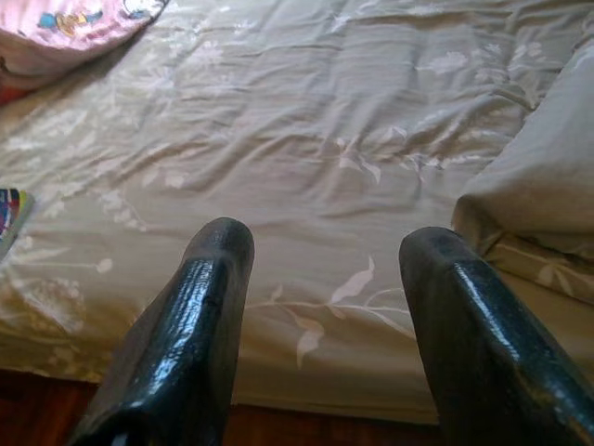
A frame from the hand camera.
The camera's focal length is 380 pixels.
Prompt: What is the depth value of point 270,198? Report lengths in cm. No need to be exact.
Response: 49 cm

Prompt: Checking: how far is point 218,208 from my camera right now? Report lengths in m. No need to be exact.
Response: 0.49 m

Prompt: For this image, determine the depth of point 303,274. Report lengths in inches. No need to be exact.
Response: 17 in

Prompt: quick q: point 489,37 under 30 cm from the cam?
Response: no

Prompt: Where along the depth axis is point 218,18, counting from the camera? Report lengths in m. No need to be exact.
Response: 0.77 m

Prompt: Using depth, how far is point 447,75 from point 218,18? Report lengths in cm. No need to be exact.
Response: 48 cm

